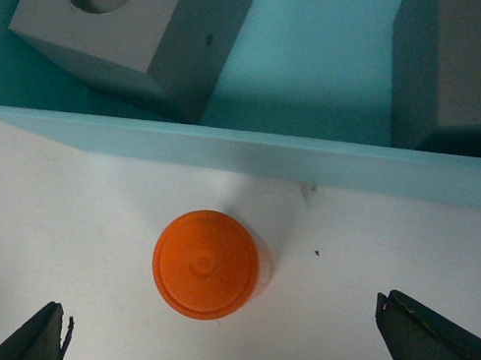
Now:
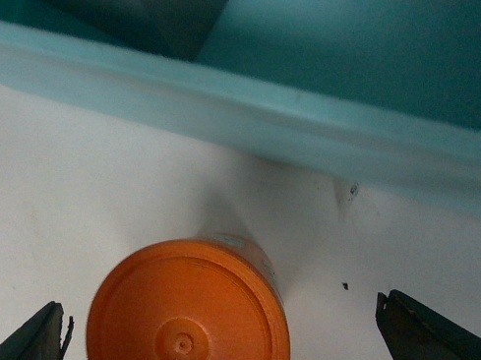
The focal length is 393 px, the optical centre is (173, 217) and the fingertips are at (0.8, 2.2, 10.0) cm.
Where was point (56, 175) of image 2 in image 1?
[116, 204]
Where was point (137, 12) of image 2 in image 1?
[159, 95]
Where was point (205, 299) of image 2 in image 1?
[212, 239]
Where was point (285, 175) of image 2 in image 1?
[267, 184]
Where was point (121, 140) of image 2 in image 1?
[157, 175]
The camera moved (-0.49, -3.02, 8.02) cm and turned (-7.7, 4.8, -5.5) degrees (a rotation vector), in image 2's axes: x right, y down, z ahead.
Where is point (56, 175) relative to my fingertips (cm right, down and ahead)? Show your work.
Same point in image 1: (116, 204)
Lens distortion: small
With the camera's turn undone = (116, 204) rotated by (7.7, -4.8, 5.5) degrees = (85, 143)
Disparity in y = 143 - 175 = -32 px
Pixels from centre = 143 - 217 = -74 px
Depth = (focal length * move down - pixels from centre * move ahead) / disparity = (393 * (-3.02) - (-74) * 8.02) / (-32) = (-1186.86 - (-593.48)) / (-32) = -593.38 / (-32) = 18.5 cm
Right of the camera = (x - centre x) * depth / focal length = (56 - 173) * 18.5 / 393 = -5.5 cm
Down from the camera = (y - centre y) * depth / focal length = (175 - 217) * 18.5 / 393 = -2.0 cm
Offset = (right, down, depth) - fingertips = (-5.5, -2.0, 18.5) - (0.8, 2.2, 10.0) = (-6.3, -4.2, 8.5) cm
Between the fingers? no
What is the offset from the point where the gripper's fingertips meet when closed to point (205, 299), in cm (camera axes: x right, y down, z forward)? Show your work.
Same point in image 1: (212, 239)
Lens distortion: small
With the camera's turn undone = (212, 239) rotated by (7.7, -4.8, 5.5) degrees = (179, 188)
Disparity in y = 188 - 299 = -111 px
Pixels from centre = 188 - 217 = -29 px
Depth = (focal length * move down - pixels from centre * move ahead) / disparity = (393 * (-3.02) - (-29) * 8.02) / (-111) = (-1186.86 - (-232.58)) / (-111) = -954.28 / (-111) = 8.6 cm
Right of the camera = (x - centre x) * depth / focal length = (205 - 173) * 8.6 / 393 = 0.7 cm
Down from the camera = (y - centre y) * depth / focal length = (299 - 217) * 8.6 / 393 = 1.8 cm
Offset = (right, down, depth) - fingertips = (0.7, 1.8, 8.6) - (0.8, 2.2, 10.0) = (-0.1, -0.4, -1.4) cm
Between the fingers? maybe
